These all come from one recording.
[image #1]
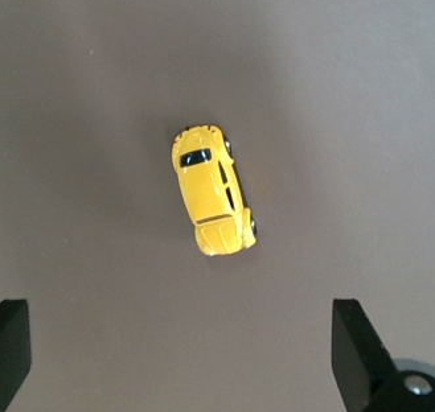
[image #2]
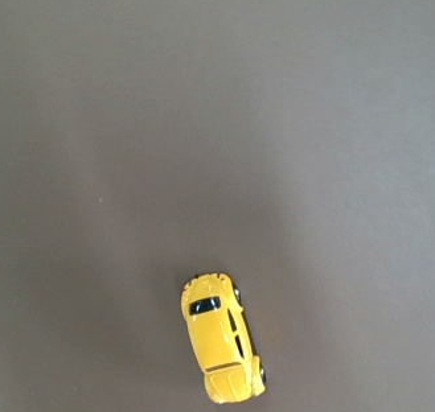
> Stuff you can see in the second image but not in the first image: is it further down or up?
up
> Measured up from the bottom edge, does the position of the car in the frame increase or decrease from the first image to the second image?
decrease
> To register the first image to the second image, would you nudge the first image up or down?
down
